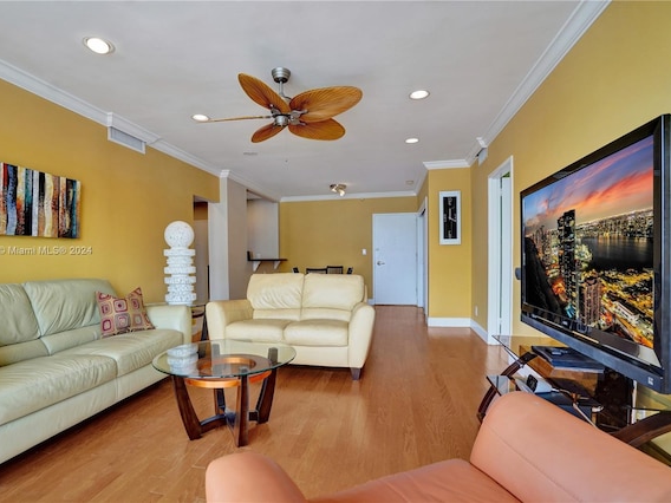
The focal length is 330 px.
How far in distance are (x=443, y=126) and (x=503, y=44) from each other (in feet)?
4.63

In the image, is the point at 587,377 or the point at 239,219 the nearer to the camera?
the point at 587,377

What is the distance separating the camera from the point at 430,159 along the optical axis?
4.96m

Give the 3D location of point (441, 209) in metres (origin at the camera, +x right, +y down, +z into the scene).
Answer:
(1.57, -0.63, 5.09)

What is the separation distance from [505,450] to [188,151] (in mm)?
4559

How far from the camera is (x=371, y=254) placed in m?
7.62

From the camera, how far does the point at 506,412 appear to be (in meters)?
1.05

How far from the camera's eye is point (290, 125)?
253 centimetres

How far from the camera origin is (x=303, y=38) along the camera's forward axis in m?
2.13

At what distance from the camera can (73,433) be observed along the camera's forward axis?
1997 mm

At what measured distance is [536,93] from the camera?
2707 millimetres

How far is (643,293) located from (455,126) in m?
2.92

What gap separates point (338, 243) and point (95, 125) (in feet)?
17.5

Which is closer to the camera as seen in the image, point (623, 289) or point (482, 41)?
point (623, 289)

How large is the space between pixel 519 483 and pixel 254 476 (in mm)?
736

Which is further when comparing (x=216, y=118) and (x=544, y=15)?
(x=216, y=118)

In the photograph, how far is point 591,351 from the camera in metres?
1.47

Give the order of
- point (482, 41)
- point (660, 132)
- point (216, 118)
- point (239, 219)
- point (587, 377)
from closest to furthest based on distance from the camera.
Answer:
point (660, 132)
point (587, 377)
point (482, 41)
point (216, 118)
point (239, 219)

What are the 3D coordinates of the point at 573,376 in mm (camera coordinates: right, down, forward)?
(1110, 584, 1620)

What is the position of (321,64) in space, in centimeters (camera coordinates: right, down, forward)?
(-11, -137, 243)

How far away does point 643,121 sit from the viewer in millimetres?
1564

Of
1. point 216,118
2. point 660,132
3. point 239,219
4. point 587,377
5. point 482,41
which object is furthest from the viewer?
point 239,219

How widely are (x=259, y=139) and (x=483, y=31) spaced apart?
1.77 meters
